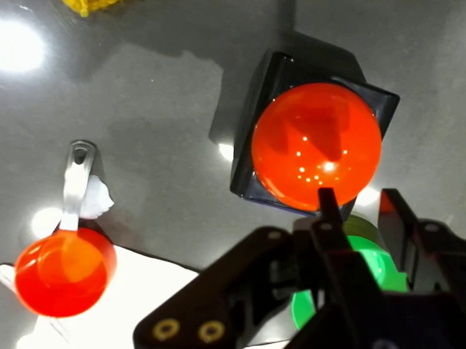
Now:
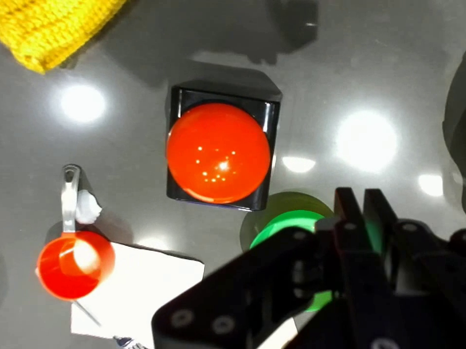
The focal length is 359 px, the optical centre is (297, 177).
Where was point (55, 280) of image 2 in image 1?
[32, 288]
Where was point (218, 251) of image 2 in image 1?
hidden
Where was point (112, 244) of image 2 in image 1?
[115, 248]
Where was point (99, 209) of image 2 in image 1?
[110, 203]
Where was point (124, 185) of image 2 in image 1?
[150, 177]
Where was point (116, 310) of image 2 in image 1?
[99, 327]
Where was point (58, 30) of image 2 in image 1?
out of view
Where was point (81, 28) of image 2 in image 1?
out of view
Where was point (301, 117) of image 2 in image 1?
hidden
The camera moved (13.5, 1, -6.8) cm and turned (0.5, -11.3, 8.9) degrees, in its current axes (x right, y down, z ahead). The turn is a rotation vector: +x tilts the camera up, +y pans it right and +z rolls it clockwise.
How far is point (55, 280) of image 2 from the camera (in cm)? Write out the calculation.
Same point in image 1: (32, 288)
Lens distortion: small
Without the rotation = (32, 288) rotated by (-0.5, 11.3, -8.9) degrees = (145, 310)
Shift in x = 145 - 55 = 90 px
Pixels from centre = 145 - 297 = -152 px
Depth = (focal length * move right - pixels from centre * move ahead) / shift = (359 * 13.5 - (-152) * (-6.8)) / 90 = (4846.5 - 1033.6) / 90 = 3812.9 / 90 = 42.4 cm
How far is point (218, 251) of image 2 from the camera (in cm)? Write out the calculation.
Same point in image 1: hidden, so can't triangulate
Estimated depth ~ 44.5 cm
